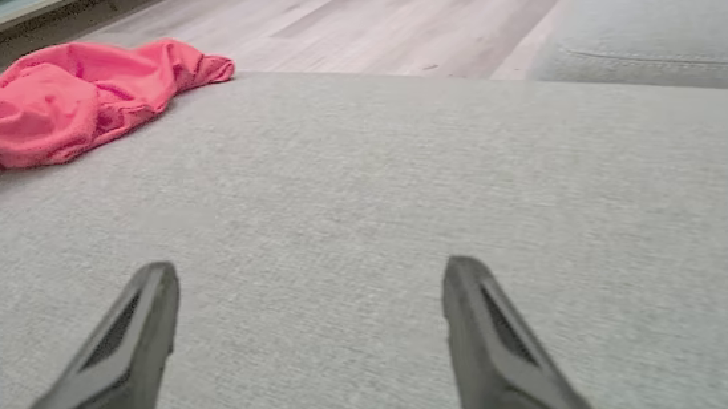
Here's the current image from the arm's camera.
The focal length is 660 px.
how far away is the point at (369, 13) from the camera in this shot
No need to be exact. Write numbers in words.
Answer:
one hundred ninety-eight centimetres
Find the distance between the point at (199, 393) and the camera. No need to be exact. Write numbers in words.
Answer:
twenty-three centimetres
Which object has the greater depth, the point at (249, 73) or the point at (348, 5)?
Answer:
the point at (348, 5)
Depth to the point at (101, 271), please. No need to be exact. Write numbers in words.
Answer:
twenty-nine centimetres
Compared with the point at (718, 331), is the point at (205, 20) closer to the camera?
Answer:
no
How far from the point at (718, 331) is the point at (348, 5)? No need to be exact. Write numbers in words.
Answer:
one hundred ninety-nine centimetres
